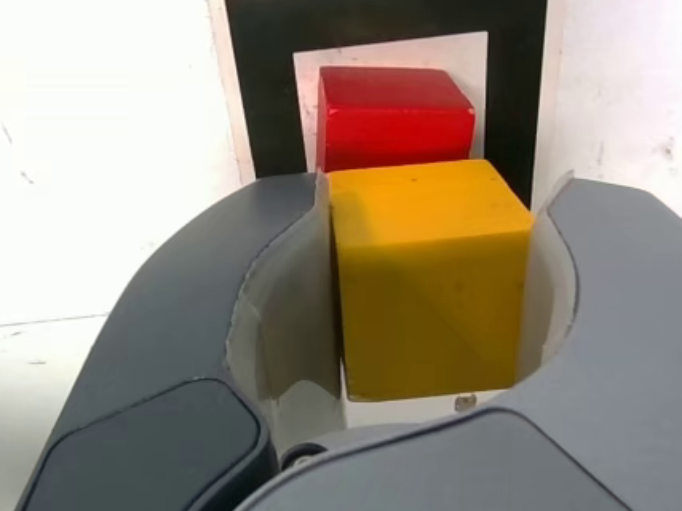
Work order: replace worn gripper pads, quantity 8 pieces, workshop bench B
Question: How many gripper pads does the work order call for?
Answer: 8 pieces

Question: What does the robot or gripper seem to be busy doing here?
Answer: It seems to be gripping or handling a block right beside another one.

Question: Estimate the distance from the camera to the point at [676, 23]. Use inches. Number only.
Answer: 7.7

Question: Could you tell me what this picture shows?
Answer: A grey gripper's jaws surround a yellow block, with a red block just beyond it inside a black square outline on a white surface.

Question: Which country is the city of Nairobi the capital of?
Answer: Kenya

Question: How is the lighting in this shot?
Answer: It is bright, with the white surface looking washed out in places.

